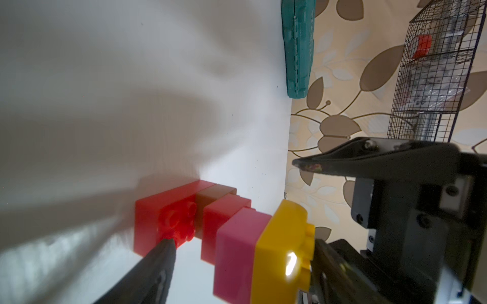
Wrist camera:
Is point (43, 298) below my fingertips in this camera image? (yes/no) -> yes
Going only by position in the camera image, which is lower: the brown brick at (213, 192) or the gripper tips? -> the gripper tips
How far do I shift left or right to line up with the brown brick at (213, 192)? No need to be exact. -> left: 0.02 m
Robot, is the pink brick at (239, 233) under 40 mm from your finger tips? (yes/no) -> yes
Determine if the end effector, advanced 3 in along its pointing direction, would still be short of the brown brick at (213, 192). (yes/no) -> no
